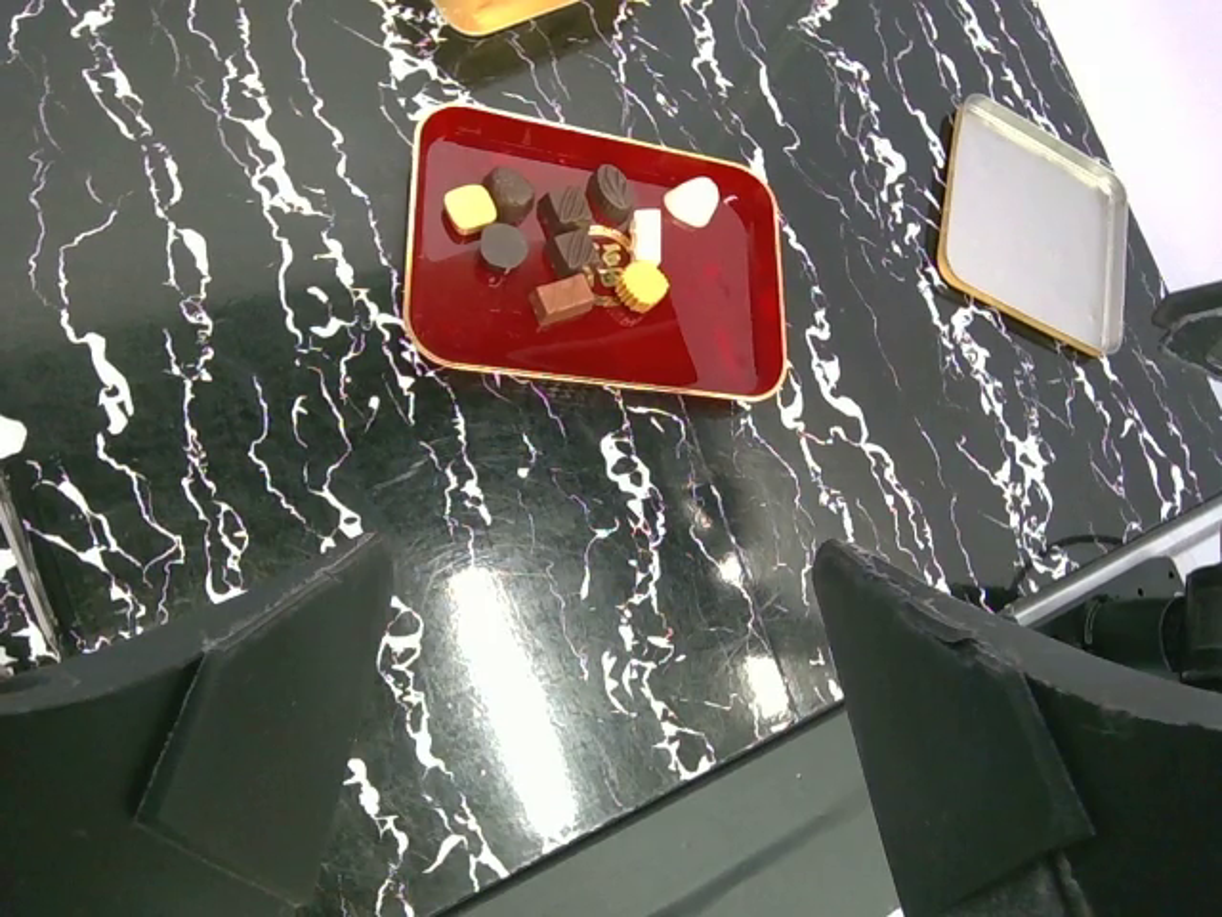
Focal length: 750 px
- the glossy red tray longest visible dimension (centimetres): 24.0
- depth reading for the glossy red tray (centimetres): 48.6
